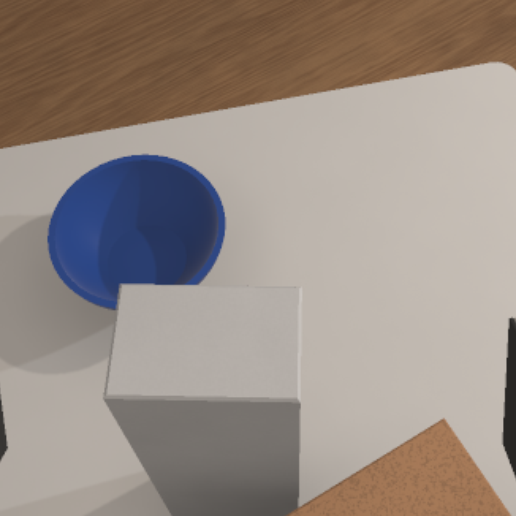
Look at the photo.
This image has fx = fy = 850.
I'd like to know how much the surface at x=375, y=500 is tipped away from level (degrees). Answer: 0
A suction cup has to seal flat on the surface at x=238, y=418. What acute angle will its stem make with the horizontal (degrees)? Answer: 0
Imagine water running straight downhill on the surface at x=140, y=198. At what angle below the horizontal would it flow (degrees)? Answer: 56
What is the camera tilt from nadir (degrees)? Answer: 27
